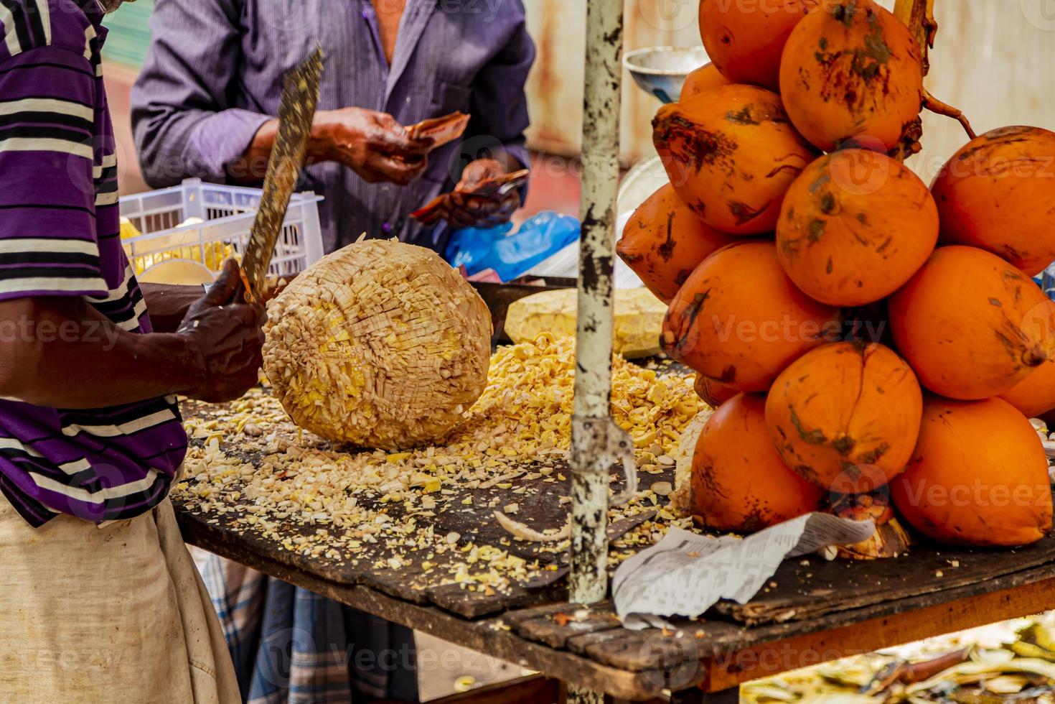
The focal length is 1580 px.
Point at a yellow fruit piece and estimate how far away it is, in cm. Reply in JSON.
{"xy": [563, 320], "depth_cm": 195.2}
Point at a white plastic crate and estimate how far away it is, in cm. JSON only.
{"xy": [215, 227], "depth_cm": 199.6}
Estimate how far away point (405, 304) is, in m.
1.637
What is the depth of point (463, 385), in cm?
165.1
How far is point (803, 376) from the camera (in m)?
1.356
